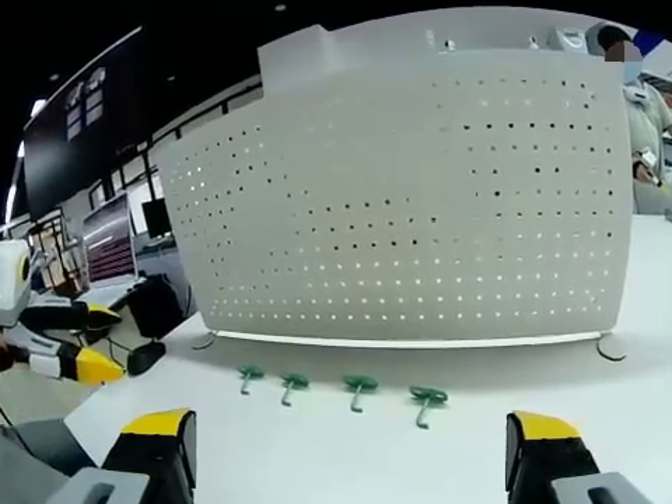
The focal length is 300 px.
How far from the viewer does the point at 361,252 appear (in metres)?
0.376

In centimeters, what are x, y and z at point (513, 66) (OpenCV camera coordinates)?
(19.0, -21.2, 23.7)

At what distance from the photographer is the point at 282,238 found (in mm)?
411

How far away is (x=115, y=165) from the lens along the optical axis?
0.562m

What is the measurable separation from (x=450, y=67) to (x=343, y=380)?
0.399 meters

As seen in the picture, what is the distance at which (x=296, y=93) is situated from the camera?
0.335 metres

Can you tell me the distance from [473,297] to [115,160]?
795mm

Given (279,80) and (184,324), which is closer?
(184,324)

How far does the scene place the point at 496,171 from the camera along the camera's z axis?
0.940 ft

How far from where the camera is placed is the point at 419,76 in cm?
28.0

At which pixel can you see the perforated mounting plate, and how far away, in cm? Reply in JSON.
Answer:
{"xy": [415, 199], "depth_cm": 33.0}

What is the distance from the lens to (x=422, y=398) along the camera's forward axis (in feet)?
0.954

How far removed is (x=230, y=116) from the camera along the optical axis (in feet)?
1.241

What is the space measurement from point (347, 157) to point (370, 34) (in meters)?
2.914

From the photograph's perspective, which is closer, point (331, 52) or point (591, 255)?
point (591, 255)

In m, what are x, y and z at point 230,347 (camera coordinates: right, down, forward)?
(-0.191, 0.168, 0.487)

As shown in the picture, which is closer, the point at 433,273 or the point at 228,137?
the point at 433,273

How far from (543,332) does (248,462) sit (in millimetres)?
398
